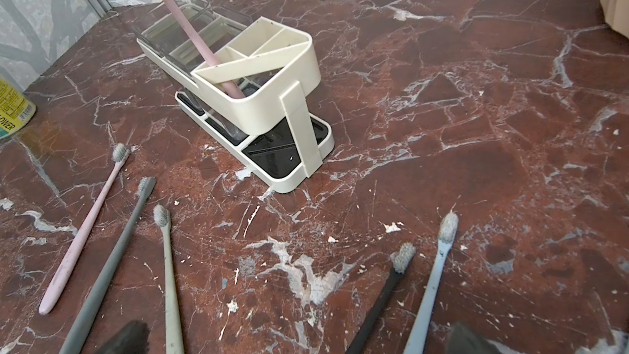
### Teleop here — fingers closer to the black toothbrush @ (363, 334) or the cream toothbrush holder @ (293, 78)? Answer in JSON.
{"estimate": "black toothbrush"}

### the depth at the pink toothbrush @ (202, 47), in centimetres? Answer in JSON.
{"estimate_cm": 23.6}

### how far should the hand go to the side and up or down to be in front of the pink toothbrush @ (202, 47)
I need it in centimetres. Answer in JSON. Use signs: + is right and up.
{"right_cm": -7.3, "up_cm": 5.7}

